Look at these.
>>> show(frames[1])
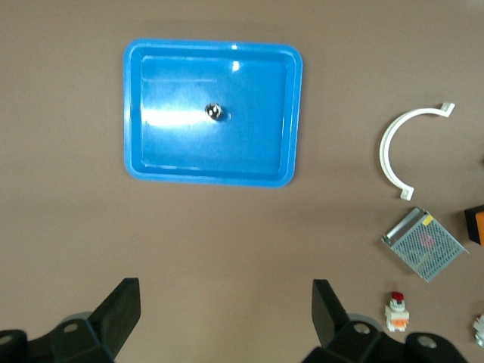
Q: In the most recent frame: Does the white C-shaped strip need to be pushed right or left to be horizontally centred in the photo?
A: left
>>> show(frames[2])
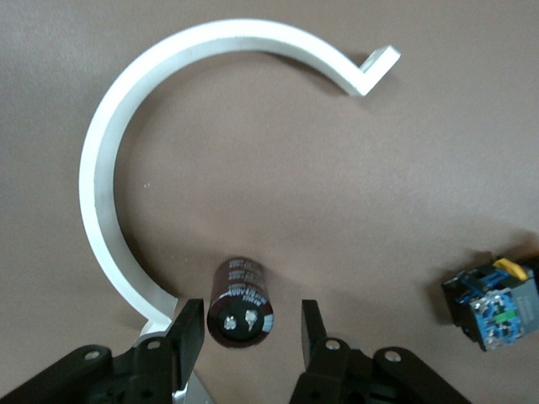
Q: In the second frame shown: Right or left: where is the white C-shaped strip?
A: left
